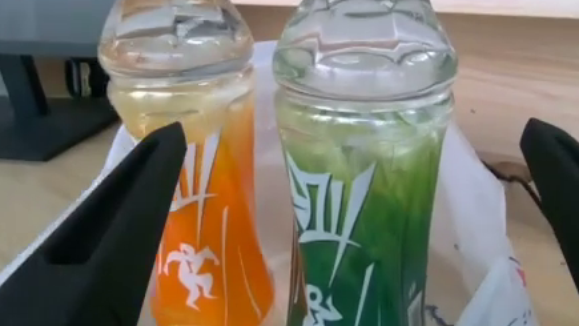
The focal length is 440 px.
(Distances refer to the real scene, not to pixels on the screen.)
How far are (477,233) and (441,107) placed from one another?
13.2 cm

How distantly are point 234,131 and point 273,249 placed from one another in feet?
0.475

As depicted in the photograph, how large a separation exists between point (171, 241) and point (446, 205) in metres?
0.168

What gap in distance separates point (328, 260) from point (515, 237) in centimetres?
23.9

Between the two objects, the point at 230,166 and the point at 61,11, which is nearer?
the point at 230,166

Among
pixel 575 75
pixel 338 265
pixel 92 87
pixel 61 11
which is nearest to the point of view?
pixel 338 265

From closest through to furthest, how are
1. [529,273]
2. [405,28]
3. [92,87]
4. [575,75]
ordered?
[405,28] → [529,273] → [575,75] → [92,87]

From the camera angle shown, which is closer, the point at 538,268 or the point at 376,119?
the point at 376,119

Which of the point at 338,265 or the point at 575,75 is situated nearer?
the point at 338,265

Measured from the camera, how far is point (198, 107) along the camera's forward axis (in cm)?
18.3

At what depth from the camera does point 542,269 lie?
30.4 centimetres

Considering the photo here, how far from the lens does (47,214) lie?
40.5 centimetres

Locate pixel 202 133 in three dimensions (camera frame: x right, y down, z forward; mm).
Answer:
(-36, -13, 188)

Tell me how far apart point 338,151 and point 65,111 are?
0.585 metres

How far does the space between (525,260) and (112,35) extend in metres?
0.307

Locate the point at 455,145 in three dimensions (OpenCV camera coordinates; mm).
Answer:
(109, -11, 276)

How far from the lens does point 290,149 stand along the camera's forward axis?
6.37 inches

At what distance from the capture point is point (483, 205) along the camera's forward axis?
0.256 meters

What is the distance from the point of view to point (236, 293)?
229mm

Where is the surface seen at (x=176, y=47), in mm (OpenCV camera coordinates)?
(-44, -46, 176)

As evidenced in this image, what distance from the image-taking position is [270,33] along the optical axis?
0.538 meters

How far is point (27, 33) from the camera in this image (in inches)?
20.62

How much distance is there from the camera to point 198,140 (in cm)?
18.9
